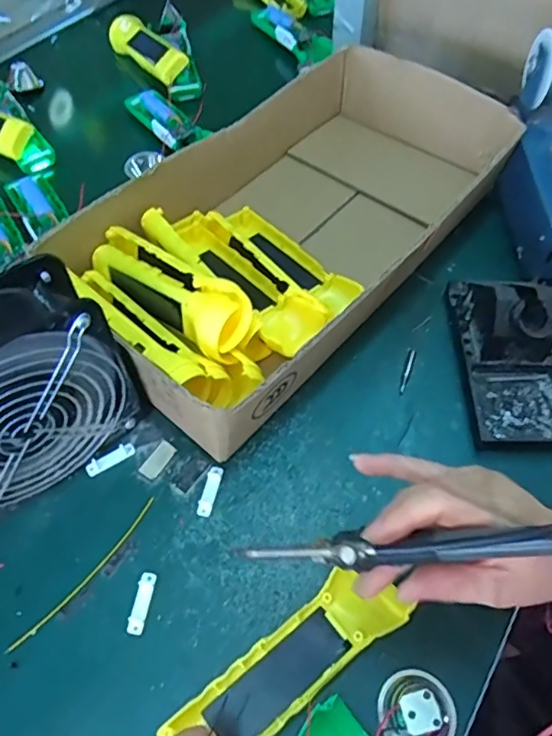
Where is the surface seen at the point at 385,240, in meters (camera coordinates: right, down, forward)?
(0.113, -0.131, 0.577)

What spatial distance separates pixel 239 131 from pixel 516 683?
0.522 metres

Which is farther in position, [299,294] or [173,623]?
[299,294]

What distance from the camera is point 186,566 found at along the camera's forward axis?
38.1 centimetres

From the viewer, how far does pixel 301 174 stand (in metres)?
0.616

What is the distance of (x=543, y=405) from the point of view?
443mm

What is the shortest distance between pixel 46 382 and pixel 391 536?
21.8 cm

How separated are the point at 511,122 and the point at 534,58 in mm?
60

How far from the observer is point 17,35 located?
0.904 meters

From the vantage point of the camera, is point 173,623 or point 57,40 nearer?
point 173,623

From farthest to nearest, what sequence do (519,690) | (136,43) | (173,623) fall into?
(136,43) → (519,690) → (173,623)

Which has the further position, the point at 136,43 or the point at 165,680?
the point at 136,43

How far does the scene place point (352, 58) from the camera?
0.606m

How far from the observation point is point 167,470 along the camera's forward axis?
42.1 centimetres

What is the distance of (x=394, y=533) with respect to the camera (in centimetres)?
27.2

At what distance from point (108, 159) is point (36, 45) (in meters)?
0.204

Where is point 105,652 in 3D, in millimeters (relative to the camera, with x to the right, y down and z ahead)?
(-107, 178, 351)

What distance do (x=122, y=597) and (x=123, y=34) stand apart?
2.492ft

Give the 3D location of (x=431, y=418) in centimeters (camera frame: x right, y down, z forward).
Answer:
(12.4, 4.0, 44.5)

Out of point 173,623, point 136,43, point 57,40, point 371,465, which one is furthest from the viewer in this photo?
point 57,40

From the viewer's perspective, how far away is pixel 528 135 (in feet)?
1.772

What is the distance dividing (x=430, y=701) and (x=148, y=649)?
17.1 cm

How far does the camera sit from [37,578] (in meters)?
0.377
